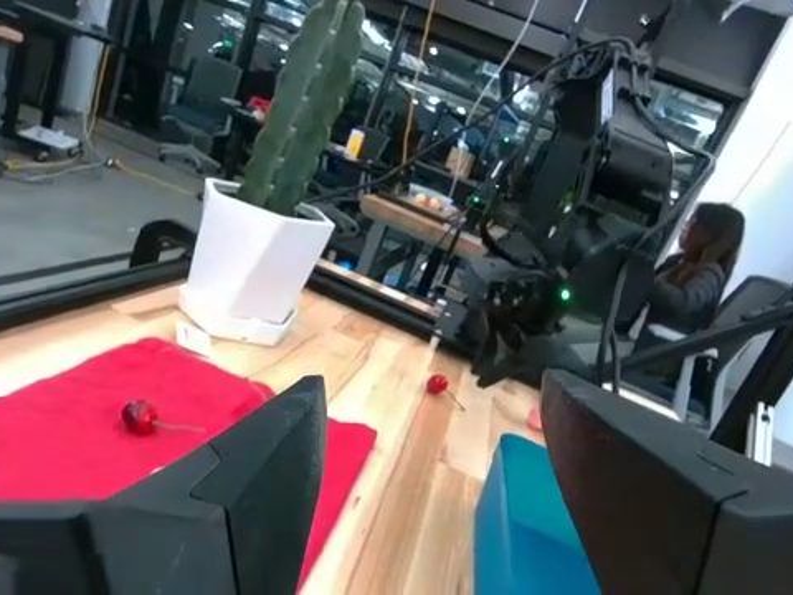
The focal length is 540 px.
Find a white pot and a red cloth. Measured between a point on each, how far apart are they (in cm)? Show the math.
White pot: pixel (256, 253), depth: about 52.5 cm
Red cloth: pixel (40, 447), depth: about 32.4 cm
Difference in the image plane: about 16.1 cm
Depth difference = 52.5 - 32.4 = 20.1 cm
Straight-line distance = sqrt(difference in the image plane^2 + depth difference^2) = sqrt(16.1^2 + 20.1^2) = 25.8 cm
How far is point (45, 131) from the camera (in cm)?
371.6
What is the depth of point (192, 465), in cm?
6.8
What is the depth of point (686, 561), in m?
0.063
